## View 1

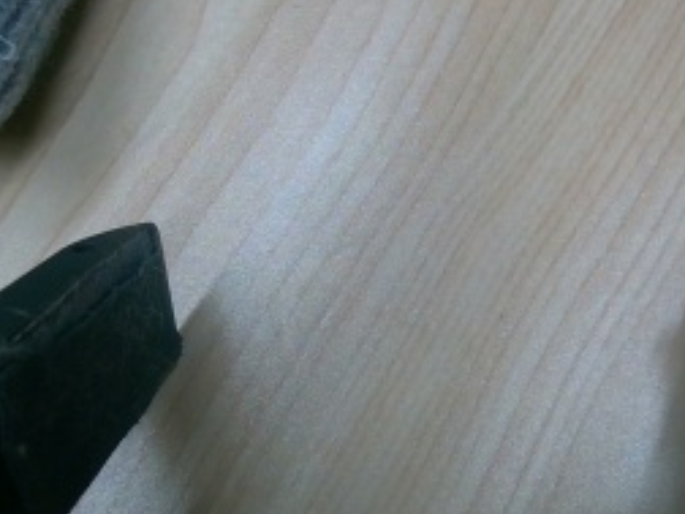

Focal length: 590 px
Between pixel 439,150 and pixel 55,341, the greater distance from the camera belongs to pixel 439,150.
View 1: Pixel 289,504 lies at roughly 9cm from the camera.
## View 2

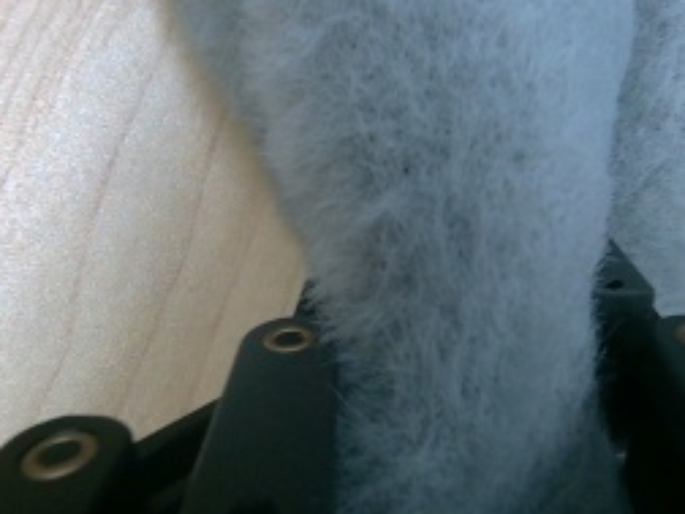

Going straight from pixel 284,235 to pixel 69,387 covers 5cm.
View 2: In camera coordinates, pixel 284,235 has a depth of 12cm.
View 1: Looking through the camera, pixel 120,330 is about 8cm away.
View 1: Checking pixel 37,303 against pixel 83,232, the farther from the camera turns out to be pixel 83,232.
